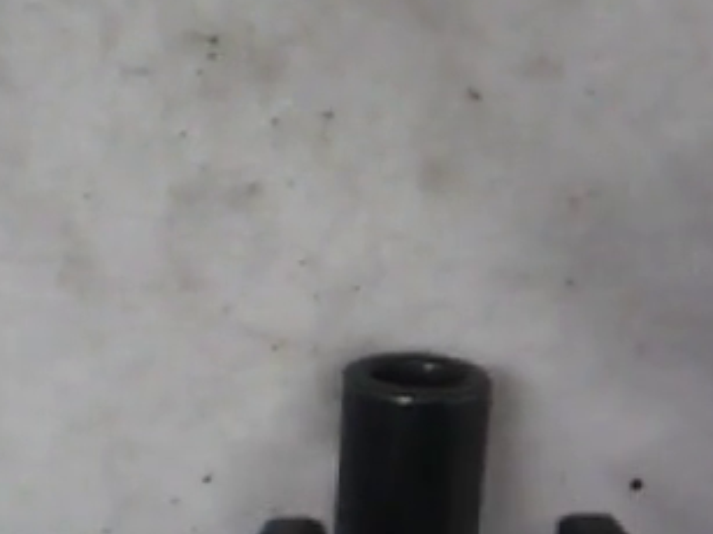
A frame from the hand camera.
What's the length of the vector from the spot at pixel (444, 198) to the spot at pixel (484, 272), in cm? Round it. Just the number. 1
Work out how far the spot at pixel (449, 488) is from the spot at pixel (45, 347). Answer in cm. Round it. Just the number. 6
Compute the depth of the spot at pixel (484, 272) in camera coordinates. Answer in cm. Round it. Just the number. 14
Compare the depth of the spot at pixel (45, 347) and the spot at pixel (449, 488); which is closer to the camera? spot at pixel (449, 488)
How far does the spot at pixel (393, 263) sit from the spot at pixel (235, 42), in cm? Round it. Just the number. 3
